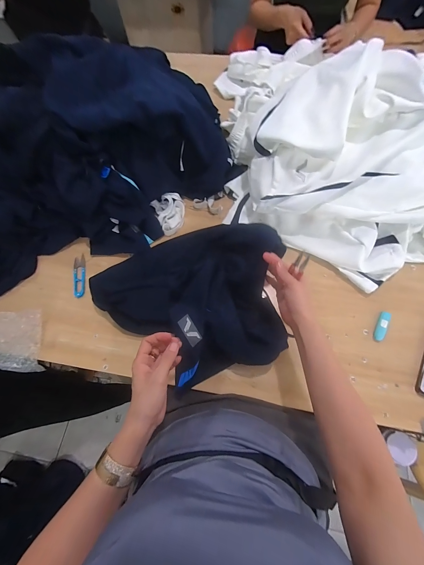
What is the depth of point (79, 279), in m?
0.589
